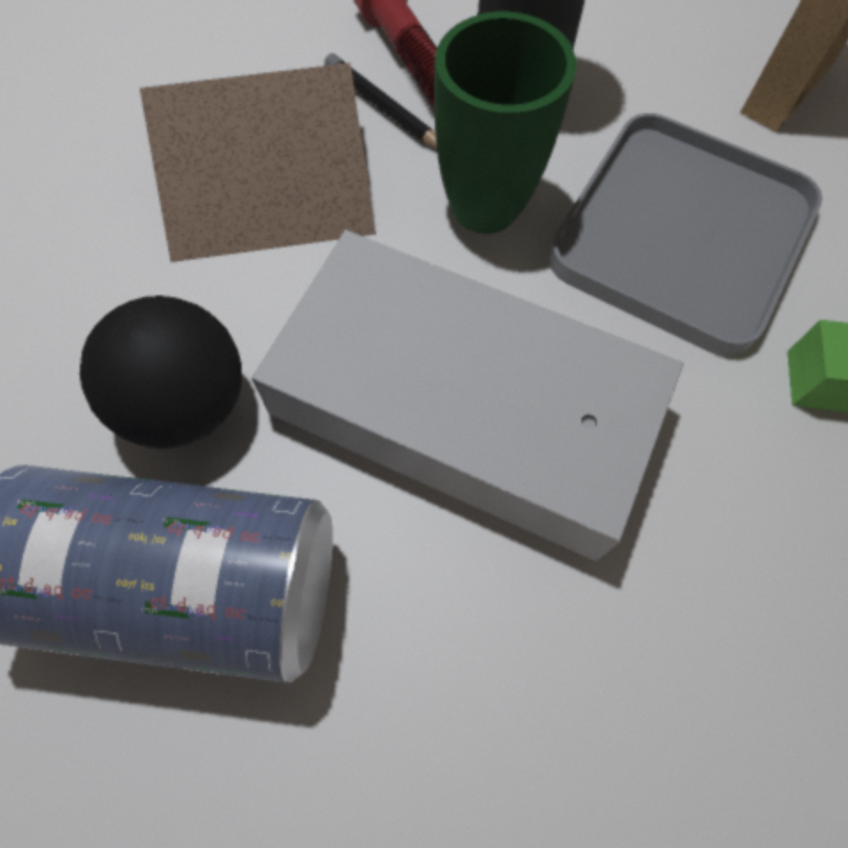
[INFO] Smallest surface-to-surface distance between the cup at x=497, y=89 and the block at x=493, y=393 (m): 0.043
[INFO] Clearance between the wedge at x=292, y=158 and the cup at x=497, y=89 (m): 0.039
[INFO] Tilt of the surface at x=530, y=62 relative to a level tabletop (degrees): 89
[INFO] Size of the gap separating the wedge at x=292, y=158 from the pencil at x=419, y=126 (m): 0.015
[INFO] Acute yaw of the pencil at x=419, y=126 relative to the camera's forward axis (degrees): 46
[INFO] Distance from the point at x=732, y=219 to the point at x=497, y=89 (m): 0.141
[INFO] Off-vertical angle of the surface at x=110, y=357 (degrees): 67
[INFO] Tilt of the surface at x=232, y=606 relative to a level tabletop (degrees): 23
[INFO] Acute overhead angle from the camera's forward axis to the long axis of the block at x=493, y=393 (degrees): 67
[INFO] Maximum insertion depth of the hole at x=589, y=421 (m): 0.003
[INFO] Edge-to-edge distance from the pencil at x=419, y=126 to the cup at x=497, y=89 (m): 0.019
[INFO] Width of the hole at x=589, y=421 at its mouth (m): 0.007
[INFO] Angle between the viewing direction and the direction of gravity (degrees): 23
